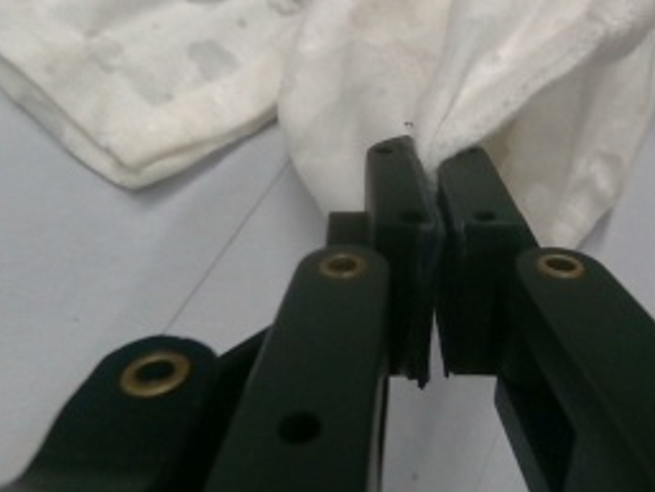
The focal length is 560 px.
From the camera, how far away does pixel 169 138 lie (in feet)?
0.573

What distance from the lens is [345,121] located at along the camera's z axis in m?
0.135

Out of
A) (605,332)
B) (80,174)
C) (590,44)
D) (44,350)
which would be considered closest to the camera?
(605,332)

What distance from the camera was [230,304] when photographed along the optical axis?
0.158 metres

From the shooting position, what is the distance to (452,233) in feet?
0.292

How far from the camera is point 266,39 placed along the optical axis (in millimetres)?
199

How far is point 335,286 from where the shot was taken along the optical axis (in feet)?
0.254

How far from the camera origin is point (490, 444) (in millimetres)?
147

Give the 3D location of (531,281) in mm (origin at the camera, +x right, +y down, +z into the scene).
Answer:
(28, 5, 74)

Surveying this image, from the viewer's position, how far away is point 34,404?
14.3 cm

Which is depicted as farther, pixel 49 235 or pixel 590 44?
pixel 49 235

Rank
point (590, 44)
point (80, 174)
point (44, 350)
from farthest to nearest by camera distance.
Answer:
point (80, 174), point (44, 350), point (590, 44)

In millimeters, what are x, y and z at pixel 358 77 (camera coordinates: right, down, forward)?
(8, -41, 134)

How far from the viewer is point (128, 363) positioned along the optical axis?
0.223 feet

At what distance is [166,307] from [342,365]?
10.4 centimetres

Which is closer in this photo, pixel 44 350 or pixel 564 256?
pixel 564 256

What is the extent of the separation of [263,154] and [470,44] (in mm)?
84

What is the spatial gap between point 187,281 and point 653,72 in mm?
147

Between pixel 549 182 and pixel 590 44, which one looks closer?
pixel 590 44

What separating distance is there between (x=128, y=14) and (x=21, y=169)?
67mm

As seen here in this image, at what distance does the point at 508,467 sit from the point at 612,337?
9.7 centimetres

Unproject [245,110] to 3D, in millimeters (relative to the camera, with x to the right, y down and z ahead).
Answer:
(-26, -44, 185)
